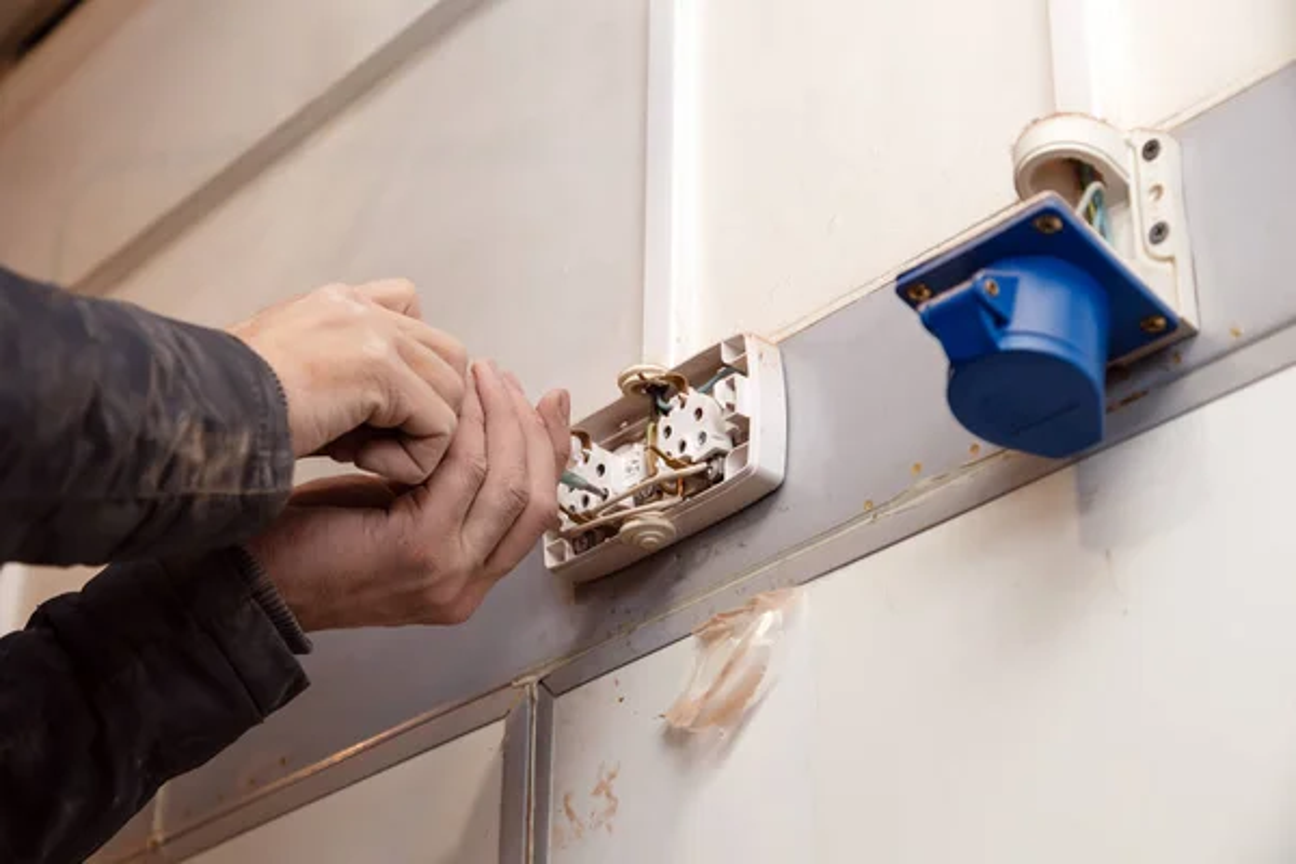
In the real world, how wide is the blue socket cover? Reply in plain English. Edge to edge, the blue socket cover spans 0.078 m.
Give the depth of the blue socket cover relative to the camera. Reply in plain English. The camera is separated from the blue socket cover by 0.859 m.
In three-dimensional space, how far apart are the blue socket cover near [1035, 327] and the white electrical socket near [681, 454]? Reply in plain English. In the real scene, the blue socket cover near [1035, 327] and the white electrical socket near [681, 454] are separated by 0.202 m, point to point.
